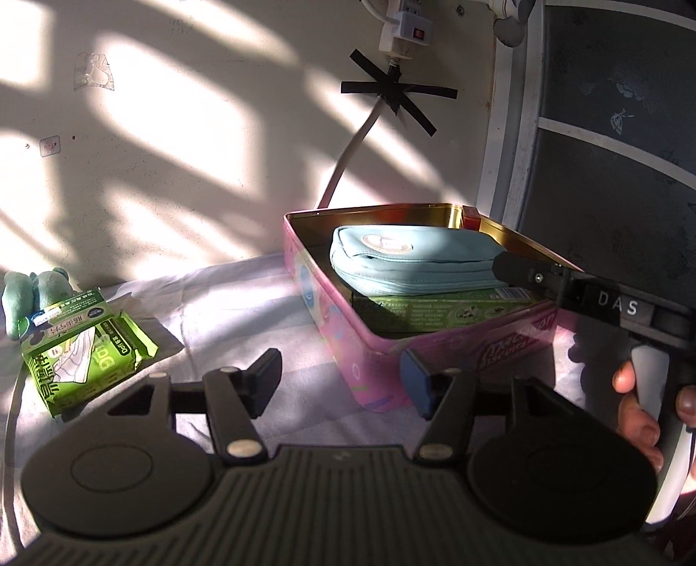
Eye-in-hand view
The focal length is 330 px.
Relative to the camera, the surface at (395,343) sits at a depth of 8.2 inches.
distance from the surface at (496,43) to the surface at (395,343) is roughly 25.3 inches
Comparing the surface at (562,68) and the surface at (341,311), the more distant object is the surface at (562,68).
